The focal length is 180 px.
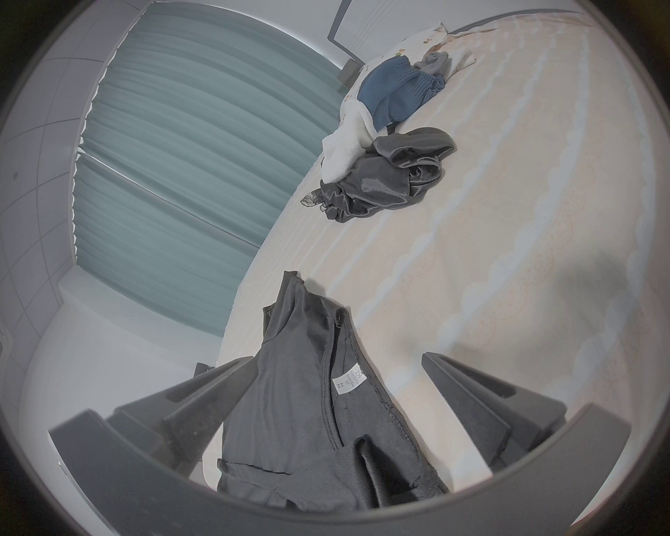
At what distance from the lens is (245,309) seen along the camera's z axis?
0.801 metres

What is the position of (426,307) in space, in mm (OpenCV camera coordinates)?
(73, 31, 133)

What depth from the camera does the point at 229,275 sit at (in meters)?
1.793

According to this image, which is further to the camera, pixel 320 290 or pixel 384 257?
pixel 320 290

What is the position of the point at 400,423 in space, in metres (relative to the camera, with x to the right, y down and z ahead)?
(0.046, 0.109, 0.099)

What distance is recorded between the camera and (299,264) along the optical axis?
416 millimetres

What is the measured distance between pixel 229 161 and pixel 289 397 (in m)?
1.654

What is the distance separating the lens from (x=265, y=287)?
0.627 meters

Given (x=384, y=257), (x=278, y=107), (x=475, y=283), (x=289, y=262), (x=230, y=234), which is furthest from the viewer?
(x=230, y=234)

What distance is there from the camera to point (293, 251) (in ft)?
1.666

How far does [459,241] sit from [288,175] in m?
1.547

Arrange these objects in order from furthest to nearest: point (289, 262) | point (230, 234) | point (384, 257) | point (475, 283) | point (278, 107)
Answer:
point (230, 234) > point (278, 107) > point (289, 262) > point (384, 257) > point (475, 283)

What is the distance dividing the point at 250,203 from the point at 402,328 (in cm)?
164.6

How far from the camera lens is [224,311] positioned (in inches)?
81.36

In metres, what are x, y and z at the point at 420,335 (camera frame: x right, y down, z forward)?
(0.066, 0.052, 0.127)

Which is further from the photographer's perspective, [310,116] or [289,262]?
[310,116]

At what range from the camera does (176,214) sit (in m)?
1.317

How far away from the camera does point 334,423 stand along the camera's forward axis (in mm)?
144

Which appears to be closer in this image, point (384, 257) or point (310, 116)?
point (384, 257)

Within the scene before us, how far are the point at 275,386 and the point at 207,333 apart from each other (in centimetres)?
267.8

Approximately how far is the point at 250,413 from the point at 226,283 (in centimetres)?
186.9

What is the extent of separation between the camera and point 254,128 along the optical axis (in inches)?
44.55

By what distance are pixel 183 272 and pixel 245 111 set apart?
1.699 m
